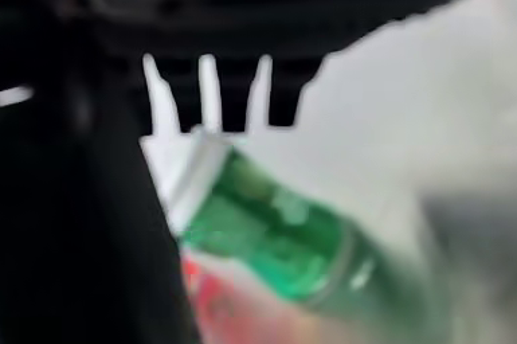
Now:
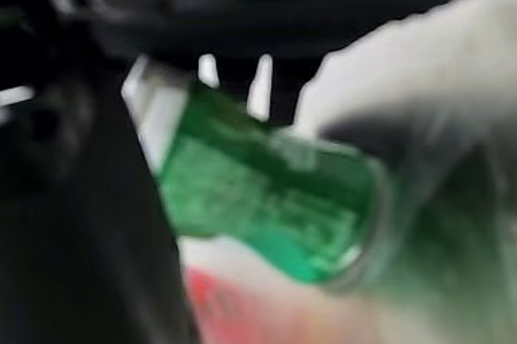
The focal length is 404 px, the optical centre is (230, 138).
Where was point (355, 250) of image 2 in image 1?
[324, 280]
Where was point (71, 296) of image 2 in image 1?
on the gripper
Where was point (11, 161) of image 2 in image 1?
on the gripper
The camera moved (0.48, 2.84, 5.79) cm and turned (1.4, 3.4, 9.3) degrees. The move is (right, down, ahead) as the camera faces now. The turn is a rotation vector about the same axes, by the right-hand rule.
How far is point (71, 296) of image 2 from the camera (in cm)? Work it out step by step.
In image 1: it moves with the camera, so can't triangulate
Estimated depth ≈ 5.9 cm
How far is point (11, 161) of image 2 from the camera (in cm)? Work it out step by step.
In image 1: it moves with the camera, so can't triangulate
Estimated depth ≈ 4.8 cm
